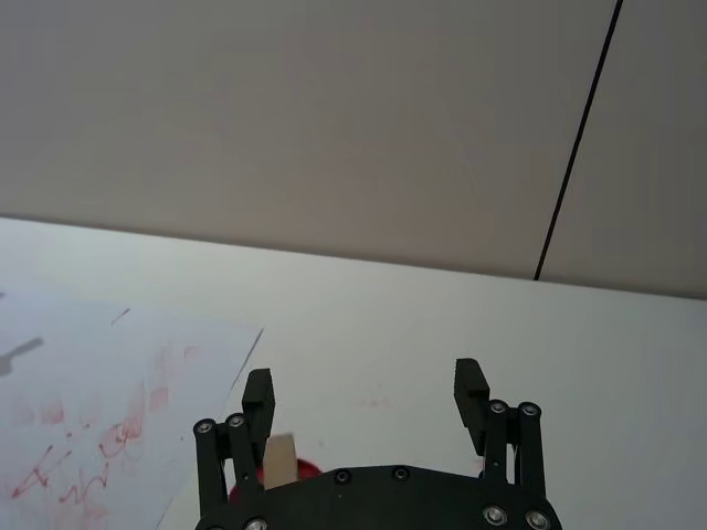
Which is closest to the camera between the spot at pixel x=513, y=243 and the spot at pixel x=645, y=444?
the spot at pixel x=645, y=444
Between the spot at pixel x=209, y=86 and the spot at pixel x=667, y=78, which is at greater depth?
the spot at pixel x=209, y=86
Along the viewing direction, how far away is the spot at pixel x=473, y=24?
14 inches
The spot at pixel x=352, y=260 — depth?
18 inches
